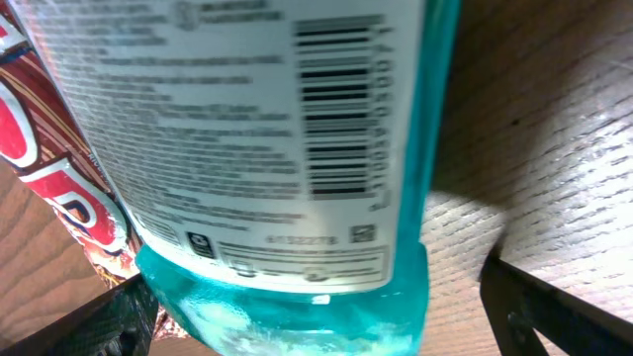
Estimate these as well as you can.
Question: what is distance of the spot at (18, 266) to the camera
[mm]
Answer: 191 millimetres

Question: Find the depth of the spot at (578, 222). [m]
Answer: 0.078 metres

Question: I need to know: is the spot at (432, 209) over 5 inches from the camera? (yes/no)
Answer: no

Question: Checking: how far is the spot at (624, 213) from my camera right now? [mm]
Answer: 73 millimetres

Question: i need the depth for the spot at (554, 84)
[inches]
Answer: 2.4 inches

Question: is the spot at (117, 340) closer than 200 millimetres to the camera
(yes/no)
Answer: yes

